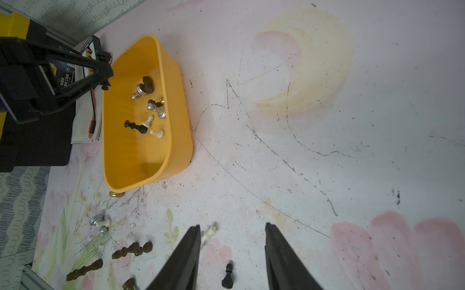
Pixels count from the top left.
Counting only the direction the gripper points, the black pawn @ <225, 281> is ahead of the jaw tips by 5.3 centimetres.
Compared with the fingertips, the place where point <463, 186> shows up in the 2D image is higher.
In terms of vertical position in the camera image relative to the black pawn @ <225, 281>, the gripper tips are further up.
